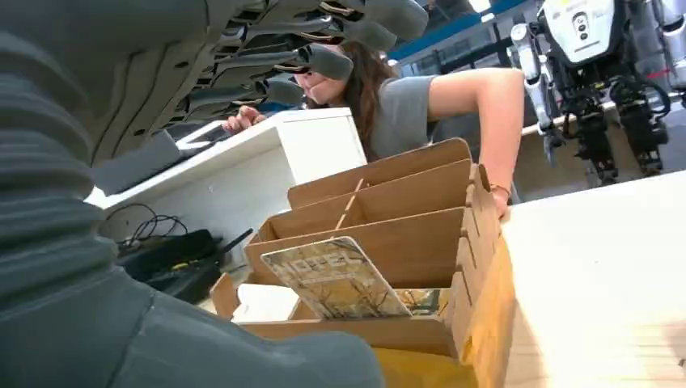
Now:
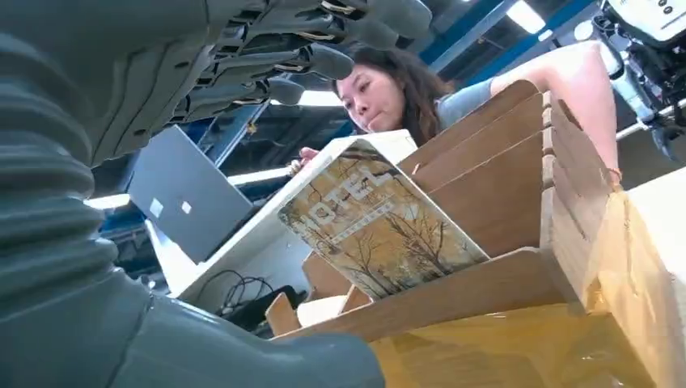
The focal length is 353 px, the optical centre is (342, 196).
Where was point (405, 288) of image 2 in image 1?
[347, 317]
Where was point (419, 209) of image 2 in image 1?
[374, 282]
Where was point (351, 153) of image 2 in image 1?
[338, 243]
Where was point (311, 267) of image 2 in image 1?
[253, 251]
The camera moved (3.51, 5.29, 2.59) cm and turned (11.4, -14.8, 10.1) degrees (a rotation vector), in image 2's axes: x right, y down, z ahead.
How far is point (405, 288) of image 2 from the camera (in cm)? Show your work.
Same point in image 1: (347, 317)
Lens distortion: small
With the camera's turn undone = (347, 317) rotated by (-11.4, 14.8, -10.1) degrees = (477, 399)
Parallax in y = 399 - 288 = 111 px
Pixels from centre = 399 - 196 = 203 px
Depth = (focal length · move down - pixels from centre · move ahead) / parallax = (353 · 5.29 - 203 · 2.59) / 111 = (1867.37 - 525.77) / 111 = 1341.6 / 111 = 12.1 cm
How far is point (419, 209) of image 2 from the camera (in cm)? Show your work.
Same point in image 1: (374, 282)
Lens distortion: small
With the camera's turn undone = (374, 282) rotated by (-11.4, 14.8, -10.1) degrees = (500, 353)
Parallax in y = 353 - 209 = 144 px
Pixels from centre = 353 - 196 = 157 px
Depth = (focal length · move down - pixels from centre · move ahead) / parallax = (353 · 5.29 - 157 · 2.59) / 144 = (1867.37 - 406.63) / 144 = 1460.74 / 144 = 10.1 cm
